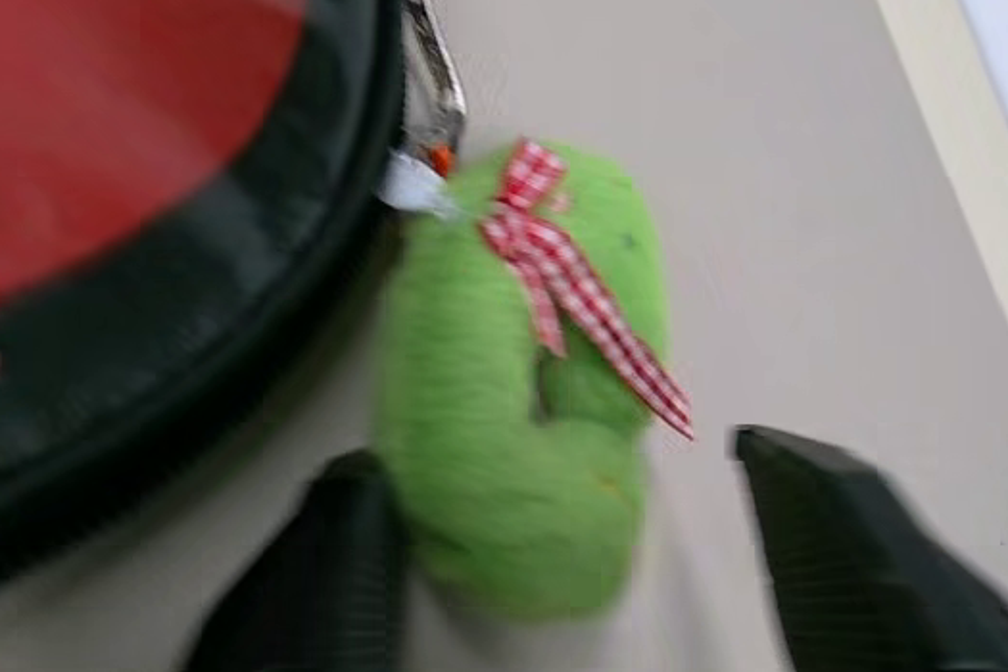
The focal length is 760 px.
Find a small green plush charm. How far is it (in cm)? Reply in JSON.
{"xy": [521, 381], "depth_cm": 9.3}
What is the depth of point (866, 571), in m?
0.070
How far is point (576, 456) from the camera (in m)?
0.095
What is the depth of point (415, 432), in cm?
8.9
